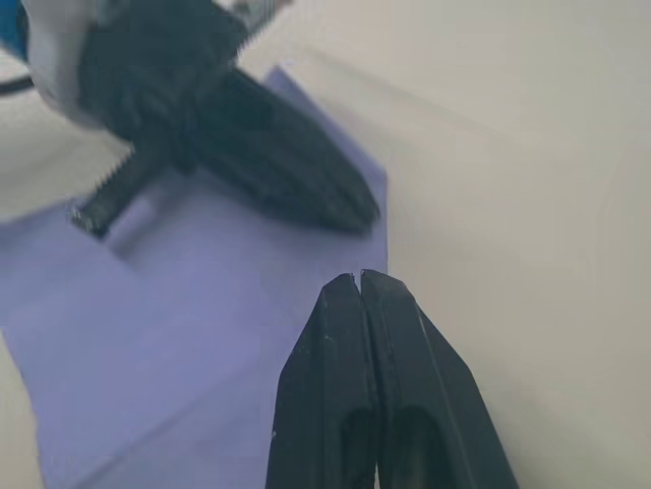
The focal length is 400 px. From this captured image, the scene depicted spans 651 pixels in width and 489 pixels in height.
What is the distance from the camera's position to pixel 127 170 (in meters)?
0.131

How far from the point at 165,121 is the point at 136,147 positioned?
0.015 meters

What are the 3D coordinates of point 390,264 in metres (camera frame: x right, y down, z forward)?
(0.022, 0.008, 0.136)

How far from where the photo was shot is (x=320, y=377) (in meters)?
0.062

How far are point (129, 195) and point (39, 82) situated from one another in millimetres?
43

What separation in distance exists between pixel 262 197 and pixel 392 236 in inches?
1.88

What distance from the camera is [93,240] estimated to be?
0.487ft

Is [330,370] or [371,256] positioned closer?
[330,370]

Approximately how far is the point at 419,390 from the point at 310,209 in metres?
0.085

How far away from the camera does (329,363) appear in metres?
0.063

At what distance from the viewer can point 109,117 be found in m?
0.130

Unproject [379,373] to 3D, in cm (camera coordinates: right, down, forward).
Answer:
(0.9, 2.1, 6.3)

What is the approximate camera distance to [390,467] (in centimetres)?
6.1

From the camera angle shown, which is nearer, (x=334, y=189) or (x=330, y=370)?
(x=330, y=370)

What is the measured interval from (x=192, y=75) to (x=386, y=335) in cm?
10.6

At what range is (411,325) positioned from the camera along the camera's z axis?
0.069m

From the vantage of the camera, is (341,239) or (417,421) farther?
(341,239)

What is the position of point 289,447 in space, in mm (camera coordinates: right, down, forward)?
(-5, 29, 55)

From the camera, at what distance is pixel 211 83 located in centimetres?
13.2

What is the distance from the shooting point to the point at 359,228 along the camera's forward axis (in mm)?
140

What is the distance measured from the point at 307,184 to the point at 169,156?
0.165 feet
